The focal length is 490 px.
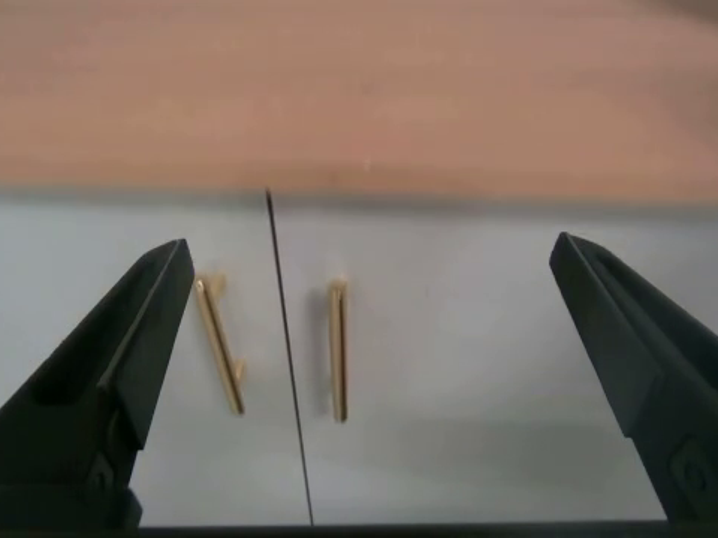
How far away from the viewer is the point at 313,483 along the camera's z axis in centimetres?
57.3

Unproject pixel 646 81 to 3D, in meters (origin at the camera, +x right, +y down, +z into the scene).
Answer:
(0.197, -0.128, 0.342)

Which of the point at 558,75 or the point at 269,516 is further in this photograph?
the point at 269,516

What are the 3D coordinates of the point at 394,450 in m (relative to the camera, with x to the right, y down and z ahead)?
(0.035, 0.183, 0.493)

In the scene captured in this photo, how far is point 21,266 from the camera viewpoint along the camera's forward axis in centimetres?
29.9

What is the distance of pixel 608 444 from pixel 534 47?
35.8 centimetres

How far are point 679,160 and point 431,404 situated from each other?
0.253 m

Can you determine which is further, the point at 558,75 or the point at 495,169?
the point at 558,75

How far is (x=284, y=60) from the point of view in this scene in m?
0.346

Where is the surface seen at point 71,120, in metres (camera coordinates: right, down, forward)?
(-0.167, -0.087, 0.277)

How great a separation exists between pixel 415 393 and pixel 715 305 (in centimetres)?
21.4

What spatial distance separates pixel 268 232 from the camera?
0.893 ft

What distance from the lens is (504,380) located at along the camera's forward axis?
1.262 ft

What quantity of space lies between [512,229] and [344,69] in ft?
0.543

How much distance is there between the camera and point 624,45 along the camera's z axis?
0.378 m

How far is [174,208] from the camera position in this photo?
259 millimetres

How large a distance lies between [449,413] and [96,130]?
0.343 meters

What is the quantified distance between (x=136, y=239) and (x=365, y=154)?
140mm

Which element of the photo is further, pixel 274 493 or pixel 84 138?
pixel 274 493

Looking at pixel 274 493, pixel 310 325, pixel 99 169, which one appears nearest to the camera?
pixel 99 169

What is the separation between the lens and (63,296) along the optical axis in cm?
32.0

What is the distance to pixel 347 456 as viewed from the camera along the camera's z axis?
508 mm

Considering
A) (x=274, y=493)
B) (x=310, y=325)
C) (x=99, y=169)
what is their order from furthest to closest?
(x=274, y=493), (x=310, y=325), (x=99, y=169)
